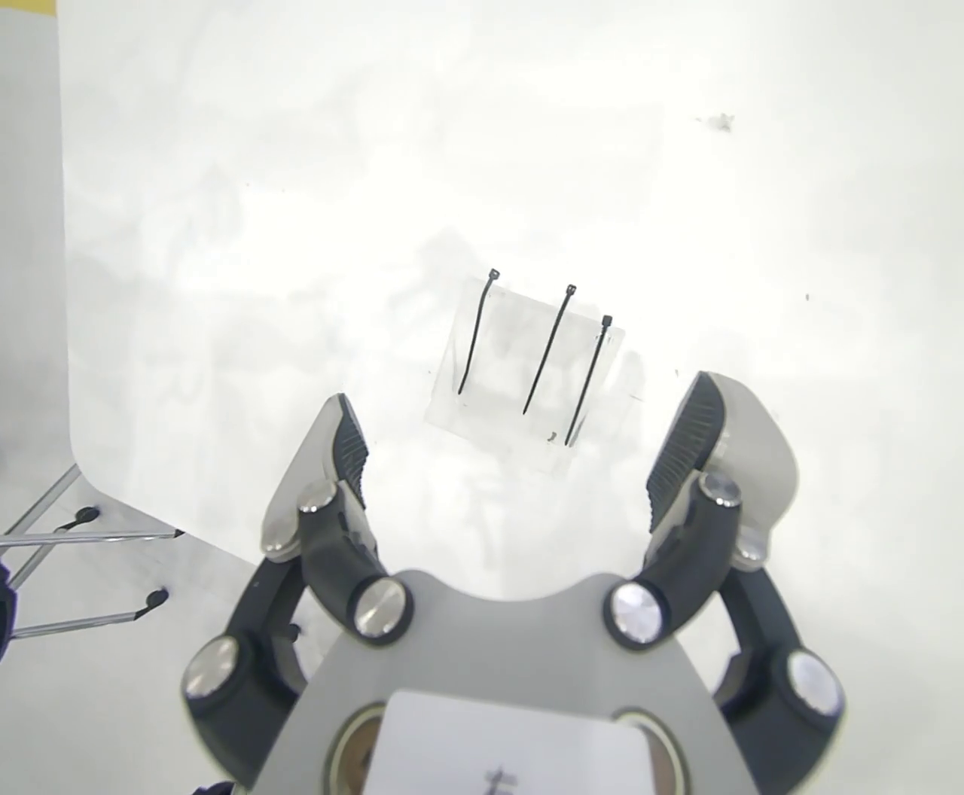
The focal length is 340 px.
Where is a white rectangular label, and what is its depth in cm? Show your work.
Position in the image: (437, 744)
Edge pixels: (376, 742), (646, 742)
Apparent size = 646 − 376 = 270 px
Actual size ≈ 3.7 cm
Distance from the camera = focal length × actual size / apparent size = 340 × 3.7 / 270 = 4.7 cm
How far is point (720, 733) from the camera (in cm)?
4.8
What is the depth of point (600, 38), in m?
0.194
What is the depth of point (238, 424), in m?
0.291
